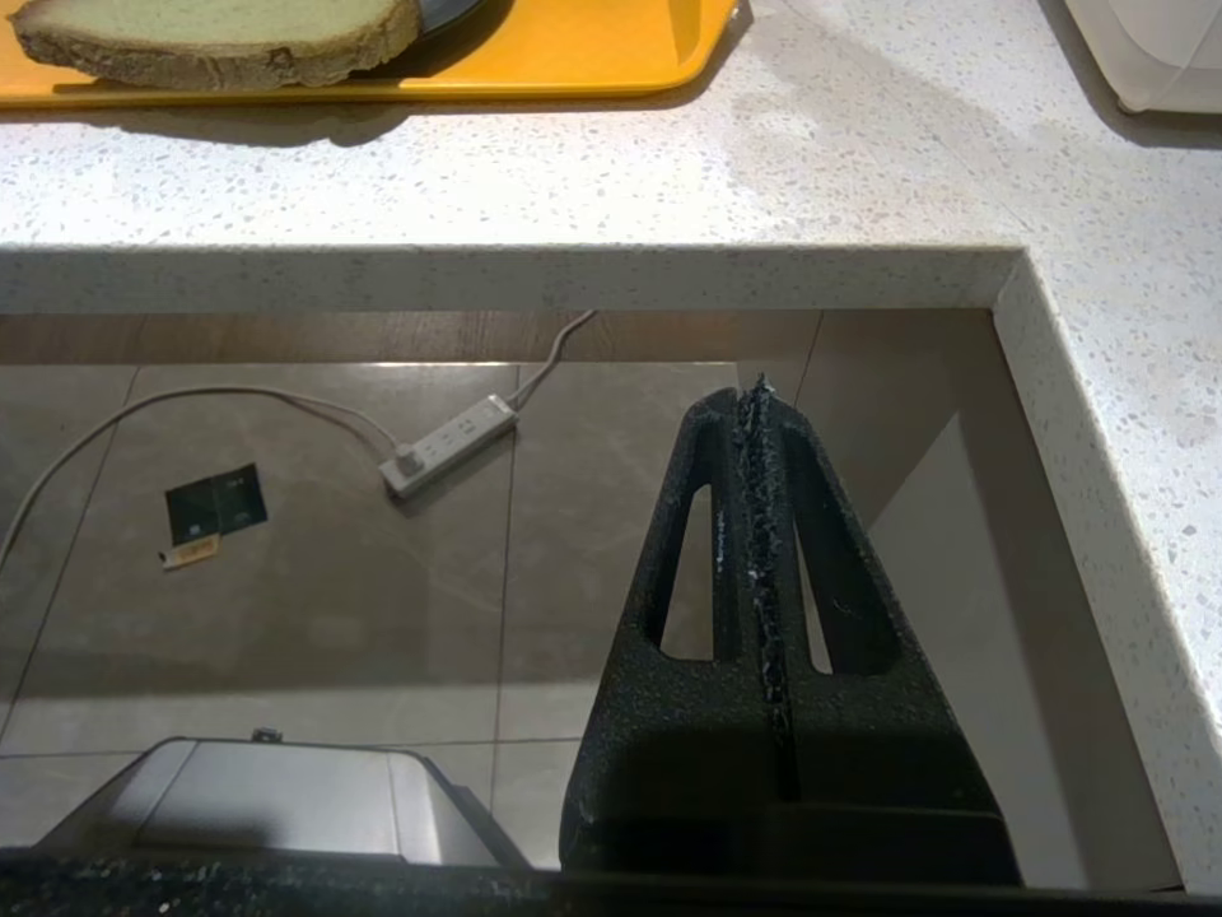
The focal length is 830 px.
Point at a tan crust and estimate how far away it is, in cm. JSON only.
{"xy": [159, 65], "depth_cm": 31.9}
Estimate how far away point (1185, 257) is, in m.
0.302
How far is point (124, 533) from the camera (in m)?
1.160
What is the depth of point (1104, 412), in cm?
27.0
